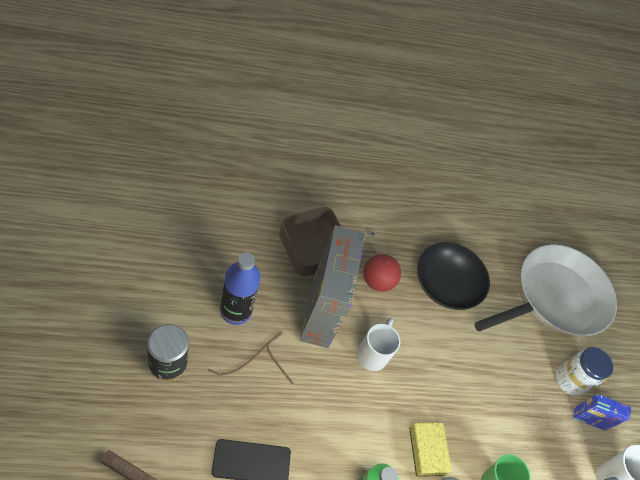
1. Which one's further back, the sponge @ (x=430, y=449) or the pan @ (x=562, y=293)? Format: JSON
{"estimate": "pan"}
2. Does the point at (x=410, y=92) lie farther from the camera than the jar @ (x=584, y=371)? Format: JSON
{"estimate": true}
3. Determine whether the point at (x=406, y=406) is positioned farther from the camera than the point at (x=575, y=300). Format: JSON
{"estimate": false}
4. Not the pixel distance, the real one: how far is the sponge @ (x=430, y=449) from the pan @ (x=562, y=293)? Give it in feet. Round it. Format: JSON
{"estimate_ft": 2}
5. How far is the point at (x=327, y=302) from me, looking through this camera? Give it in feet. Round it. Format: JSON
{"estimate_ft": 4}
6. How far off is the point at (x=497, y=41) from whoever took this picture? Give it in feet. Round it. Format: JSON
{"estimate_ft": 7}
7. From the viewpoint of this shot, is the point at (x=551, y=262) under 3 ft away? Format: JSON
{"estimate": false}
